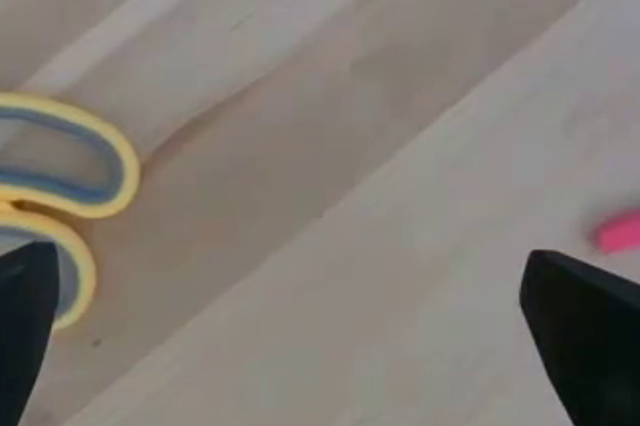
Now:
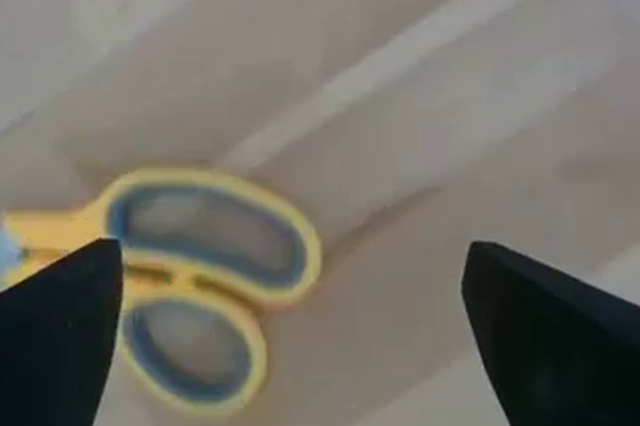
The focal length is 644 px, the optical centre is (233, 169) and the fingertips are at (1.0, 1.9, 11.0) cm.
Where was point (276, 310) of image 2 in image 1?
[97, 220]
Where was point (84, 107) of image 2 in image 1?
out of view
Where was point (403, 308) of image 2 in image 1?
[221, 207]
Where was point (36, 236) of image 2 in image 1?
out of view
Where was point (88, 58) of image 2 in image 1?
out of view
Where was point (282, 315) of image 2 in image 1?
[106, 228]
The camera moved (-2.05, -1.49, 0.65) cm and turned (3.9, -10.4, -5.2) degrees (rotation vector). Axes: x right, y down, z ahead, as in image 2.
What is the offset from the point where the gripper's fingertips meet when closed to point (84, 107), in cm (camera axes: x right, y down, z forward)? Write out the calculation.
Same point in image 1: out of view, so can't triangulate
Estimated depth ~ 20.8 cm
Right of the camera = (x - centre x) * depth / focal length = (84 - 233) * 20.8 / 644 = -4.8 cm
Down from the camera = (y - centre y) * depth / focal length = (107 - 169) * 20.8 / 644 = -2.0 cm
Offset = (right, down, depth) - fingertips = (-4.8, -2.0, 20.8) - (1.0, 1.9, 11.0) = (-5.8, -3.9, 9.8) cm
If I closed now, would that point be between the fingertips? no
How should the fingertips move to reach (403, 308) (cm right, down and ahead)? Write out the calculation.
Same point in image 1: (221, 207)
Lens distortion: small
Without the rotation = (221, 207) rotated by (-3.9, 10.4, 5.2) degrees = (334, 256)
Disparity in x = 334 - 403 = -69 px
Pixels from centre = 334 - 233 = 101 px
Depth = (focal length * move right - pixels from centre * move ahead) / disparity = (644 * (-2.05) - 101 * 0.65) / (-69) = (-1320.2 - 65.65) / (-69) = -1385.85 / (-69) = 20.1 cm
Right of the camera = (x - centre x) * depth / focal length = (403 - 233) * 20.1 / 644 = 5.3 cm
Down from the camera = (y - centre y) * depth / focal length = (308 - 169) * 20.1 / 644 = 4.3 cm
Offset = (right, down, depth) - fingertips = (5.3, 4.3, 20.1) - (1.0, 1.9, 11.0) = (4.3, 2.4, 9.1) cm
If I closed now, would that point be between the fingertips? no
